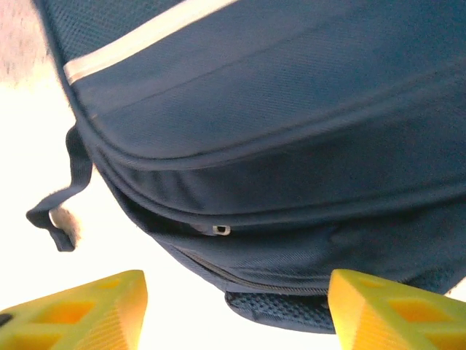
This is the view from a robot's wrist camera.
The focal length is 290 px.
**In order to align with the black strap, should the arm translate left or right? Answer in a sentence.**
Relative to my fingers, the black strap is on my left.

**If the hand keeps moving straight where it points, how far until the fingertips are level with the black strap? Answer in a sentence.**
Ignoring sideways offset, the black strap is ahead of the fingertips along the gripper's pointing direction by 11.6cm.

